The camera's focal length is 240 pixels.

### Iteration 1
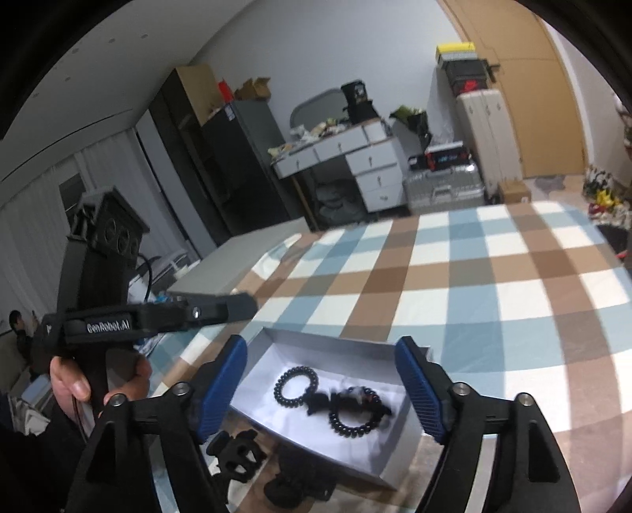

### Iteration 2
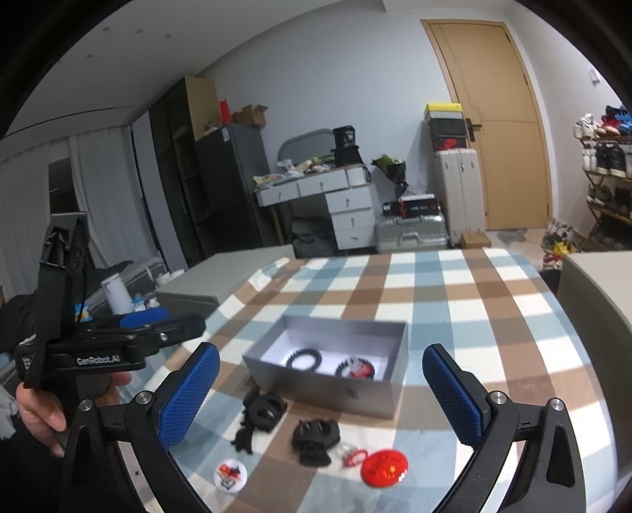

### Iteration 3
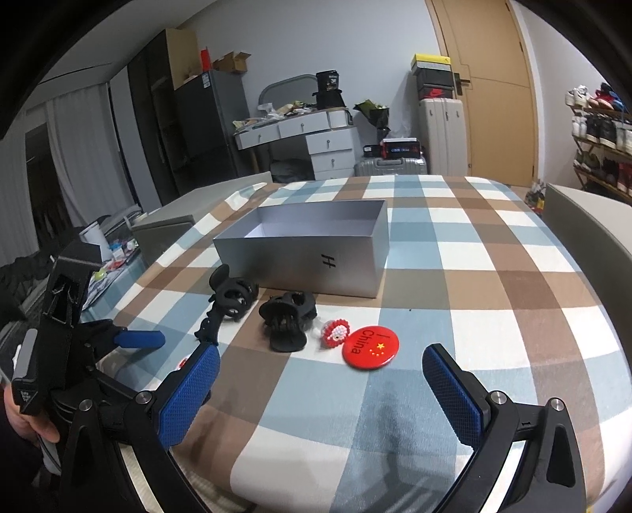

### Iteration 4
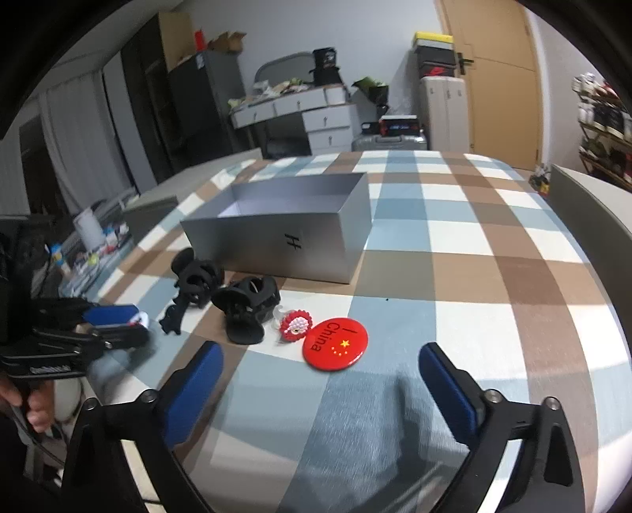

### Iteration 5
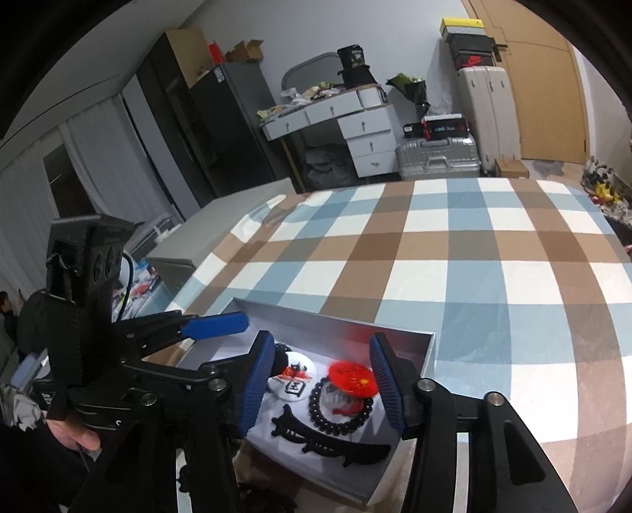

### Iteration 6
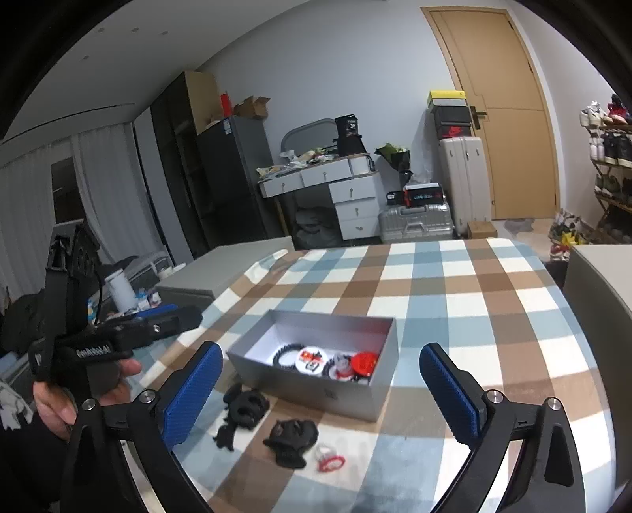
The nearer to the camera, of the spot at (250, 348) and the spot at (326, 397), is the spot at (326, 397).
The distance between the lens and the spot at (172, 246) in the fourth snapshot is 34.2 cm.
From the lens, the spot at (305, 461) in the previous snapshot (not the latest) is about 13.7 cm away.
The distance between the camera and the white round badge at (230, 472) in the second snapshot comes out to 17.9 cm.
